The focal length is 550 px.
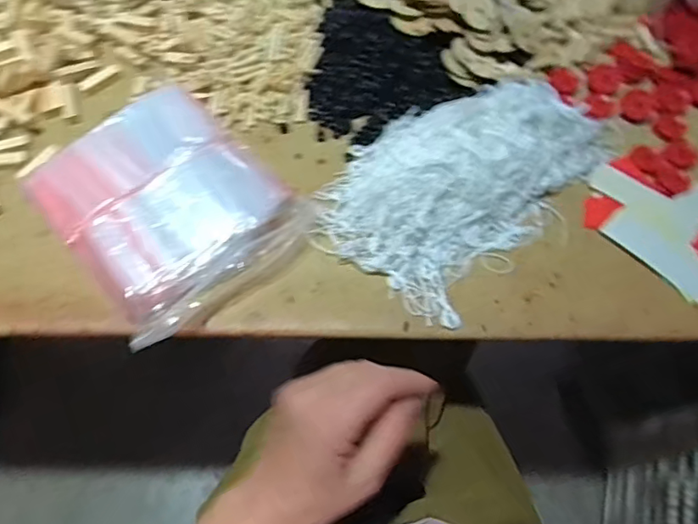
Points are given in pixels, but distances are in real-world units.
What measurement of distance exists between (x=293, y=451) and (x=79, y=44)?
44.1 cm

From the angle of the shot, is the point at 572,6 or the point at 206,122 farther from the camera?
the point at 572,6

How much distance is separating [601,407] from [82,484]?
1.012 meters

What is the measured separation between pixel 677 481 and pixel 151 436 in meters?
0.910

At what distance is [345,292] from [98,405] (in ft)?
2.776

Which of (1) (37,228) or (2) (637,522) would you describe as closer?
(1) (37,228)

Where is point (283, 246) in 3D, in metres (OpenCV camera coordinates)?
(-0.054, -0.013, 0.447)

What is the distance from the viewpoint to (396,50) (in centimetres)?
50.4

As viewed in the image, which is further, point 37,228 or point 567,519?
point 567,519

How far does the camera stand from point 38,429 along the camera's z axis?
3.531 ft

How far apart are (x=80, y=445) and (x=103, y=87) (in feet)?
2.761

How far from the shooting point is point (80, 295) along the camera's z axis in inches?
16.65

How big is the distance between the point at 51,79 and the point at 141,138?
0.124 meters

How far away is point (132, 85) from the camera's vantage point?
0.503 metres

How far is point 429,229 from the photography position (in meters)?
0.439

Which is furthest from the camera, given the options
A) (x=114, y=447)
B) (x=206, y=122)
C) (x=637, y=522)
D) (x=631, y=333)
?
(x=114, y=447)

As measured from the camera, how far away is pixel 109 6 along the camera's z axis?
0.546 m

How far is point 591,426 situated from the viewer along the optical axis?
3.528ft

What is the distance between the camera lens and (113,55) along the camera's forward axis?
52.0 centimetres

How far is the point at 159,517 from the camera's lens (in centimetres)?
103.5

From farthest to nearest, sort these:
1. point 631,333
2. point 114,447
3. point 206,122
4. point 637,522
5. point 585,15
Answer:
point 114,447 > point 637,522 > point 585,15 > point 206,122 > point 631,333

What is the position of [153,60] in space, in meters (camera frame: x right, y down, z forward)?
(-0.186, -0.192, 0.514)

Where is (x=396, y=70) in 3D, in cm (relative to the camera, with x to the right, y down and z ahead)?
(4.2, -17.2, 49.9)
